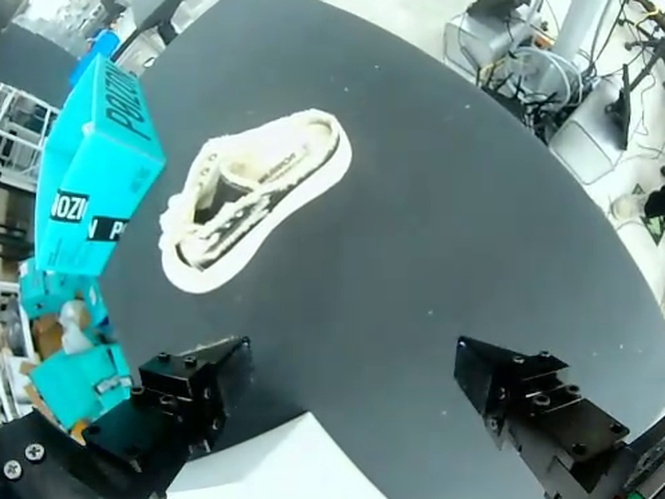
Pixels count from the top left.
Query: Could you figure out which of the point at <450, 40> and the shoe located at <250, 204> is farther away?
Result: point at <450, 40>
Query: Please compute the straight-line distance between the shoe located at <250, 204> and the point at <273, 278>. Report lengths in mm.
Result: 112
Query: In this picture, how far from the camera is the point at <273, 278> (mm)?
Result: 305
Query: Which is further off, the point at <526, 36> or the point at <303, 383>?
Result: point at <526, 36>
